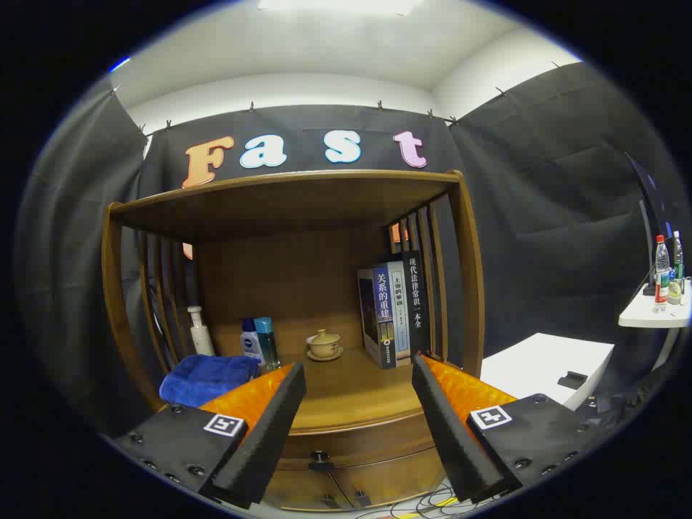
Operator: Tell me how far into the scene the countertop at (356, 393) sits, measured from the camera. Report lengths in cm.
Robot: approximately 36.6 centimetres
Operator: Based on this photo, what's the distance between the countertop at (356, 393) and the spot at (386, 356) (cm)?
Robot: approximately 12.4 centimetres
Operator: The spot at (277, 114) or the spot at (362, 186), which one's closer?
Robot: the spot at (362, 186)
